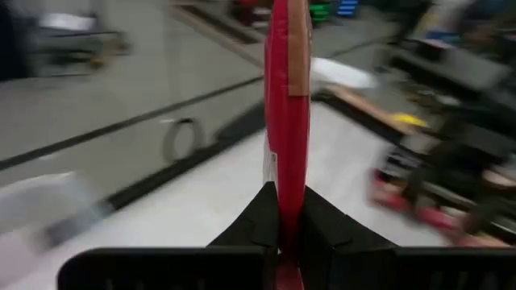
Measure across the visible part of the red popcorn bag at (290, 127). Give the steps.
Physical size ~ 1.3 cm
Edge pixels: (267, 127), (309, 127)
Size in pixels = 309 - 267 = 42 px
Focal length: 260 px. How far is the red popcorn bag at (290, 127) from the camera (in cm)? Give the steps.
Depth = focal length * physical size / size in pixels = 260 * 1.3 / 42 = 8.0 cm
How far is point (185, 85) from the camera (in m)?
2.454
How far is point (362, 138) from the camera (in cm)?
70.9
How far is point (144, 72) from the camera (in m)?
2.471
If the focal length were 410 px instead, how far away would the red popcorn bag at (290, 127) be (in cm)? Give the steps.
Depth = focal length * physical size / size in pixels = 410 * 1.3 / 42 = 12.7 cm
